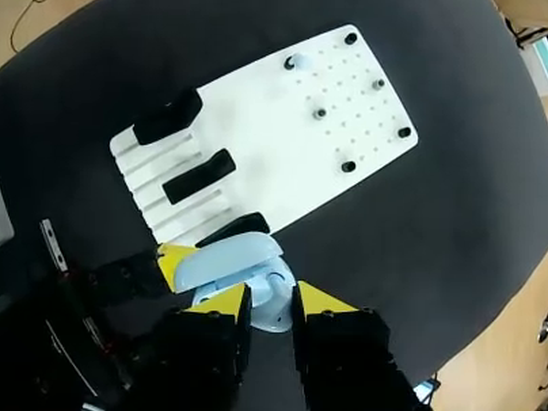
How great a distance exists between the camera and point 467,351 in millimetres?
1200

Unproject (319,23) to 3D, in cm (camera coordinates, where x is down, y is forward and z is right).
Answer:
(-20.5, 27.5, 5.1)

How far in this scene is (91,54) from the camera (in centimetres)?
24.1

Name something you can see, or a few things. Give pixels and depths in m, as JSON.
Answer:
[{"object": "board", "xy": [312, 151], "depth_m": 0.276}, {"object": "case", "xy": [228, 265], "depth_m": 0.116}]

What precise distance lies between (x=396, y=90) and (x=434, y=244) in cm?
19.3

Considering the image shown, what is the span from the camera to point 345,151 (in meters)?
0.281

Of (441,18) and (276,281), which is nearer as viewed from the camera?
(276,281)

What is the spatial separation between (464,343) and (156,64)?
0.566 m

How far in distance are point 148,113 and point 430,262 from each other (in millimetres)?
364

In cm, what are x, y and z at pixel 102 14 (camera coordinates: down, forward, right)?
(-22.0, 23.7, -20.7)

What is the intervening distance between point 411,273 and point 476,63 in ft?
1.067

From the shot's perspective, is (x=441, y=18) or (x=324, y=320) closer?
(x=324, y=320)

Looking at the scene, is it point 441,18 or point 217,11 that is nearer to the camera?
point 217,11

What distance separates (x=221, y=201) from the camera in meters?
0.266

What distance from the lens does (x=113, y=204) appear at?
0.258 m

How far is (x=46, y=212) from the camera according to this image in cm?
24.5

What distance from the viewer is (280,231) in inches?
11.09

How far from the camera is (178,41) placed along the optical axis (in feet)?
0.839
